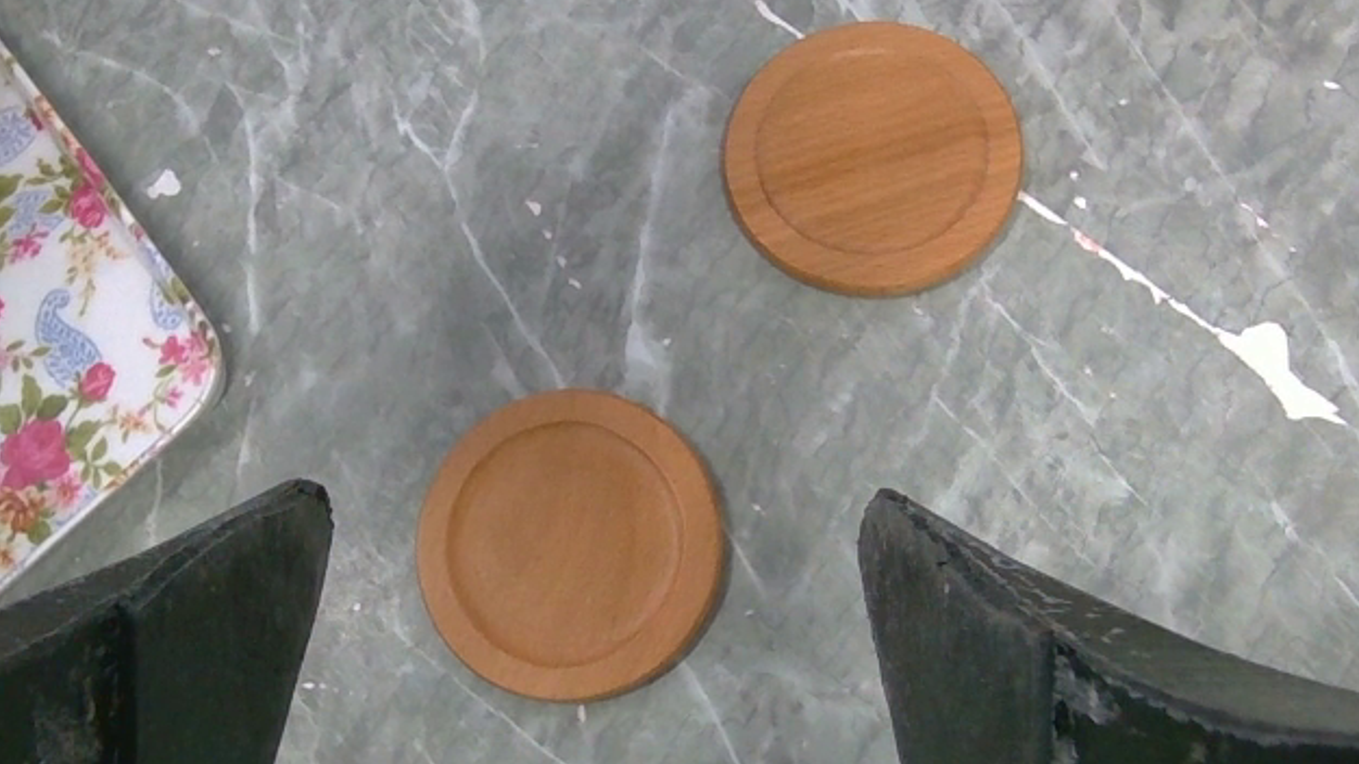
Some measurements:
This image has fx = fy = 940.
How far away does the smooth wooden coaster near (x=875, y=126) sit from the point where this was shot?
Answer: ~28.8cm.
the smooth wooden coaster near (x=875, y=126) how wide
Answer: ~8.8cm.
